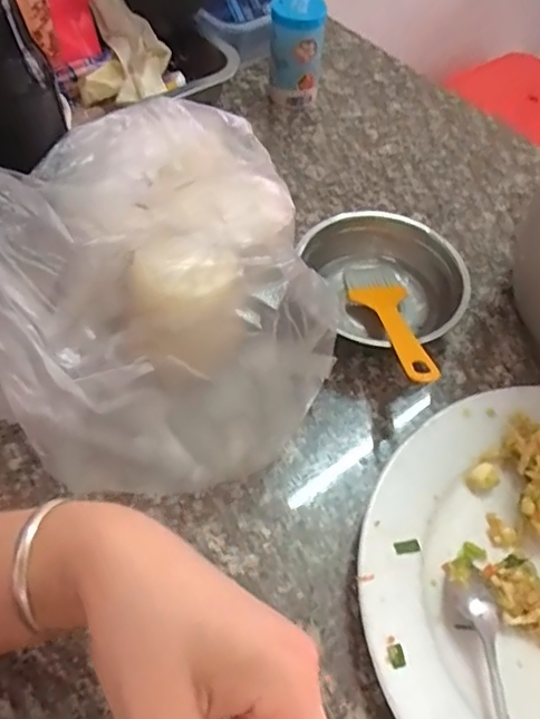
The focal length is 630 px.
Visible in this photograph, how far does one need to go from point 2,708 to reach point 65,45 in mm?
476

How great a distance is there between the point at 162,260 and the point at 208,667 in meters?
0.23

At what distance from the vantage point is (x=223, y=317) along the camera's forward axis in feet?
1.22

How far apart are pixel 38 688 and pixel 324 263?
1.051 feet

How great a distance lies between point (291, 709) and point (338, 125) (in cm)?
50.6

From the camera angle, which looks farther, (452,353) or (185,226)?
(452,353)

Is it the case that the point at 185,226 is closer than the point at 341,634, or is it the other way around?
the point at 341,634

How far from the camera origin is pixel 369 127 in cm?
58.6

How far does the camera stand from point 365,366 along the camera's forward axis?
17.09 inches

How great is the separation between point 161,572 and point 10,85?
0.30 m

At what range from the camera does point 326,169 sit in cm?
55.1

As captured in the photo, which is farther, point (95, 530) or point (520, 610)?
point (520, 610)

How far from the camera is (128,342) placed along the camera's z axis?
0.36m

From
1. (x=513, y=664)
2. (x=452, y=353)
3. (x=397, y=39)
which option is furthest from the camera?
(x=397, y=39)

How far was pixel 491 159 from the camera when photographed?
0.57 meters

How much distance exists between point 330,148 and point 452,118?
0.13 meters

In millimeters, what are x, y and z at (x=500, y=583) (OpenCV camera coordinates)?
(122, 119, 337)

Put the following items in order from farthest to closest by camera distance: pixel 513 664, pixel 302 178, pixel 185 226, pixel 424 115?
pixel 424 115 > pixel 302 178 > pixel 185 226 > pixel 513 664

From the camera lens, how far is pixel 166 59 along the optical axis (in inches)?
21.68

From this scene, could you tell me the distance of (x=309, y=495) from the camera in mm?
381

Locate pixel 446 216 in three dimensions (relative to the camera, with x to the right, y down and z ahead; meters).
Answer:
(0.148, -0.120, 0.525)

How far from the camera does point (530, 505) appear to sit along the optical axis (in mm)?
351

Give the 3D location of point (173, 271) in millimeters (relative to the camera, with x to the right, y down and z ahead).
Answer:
(-57, -52, 374)
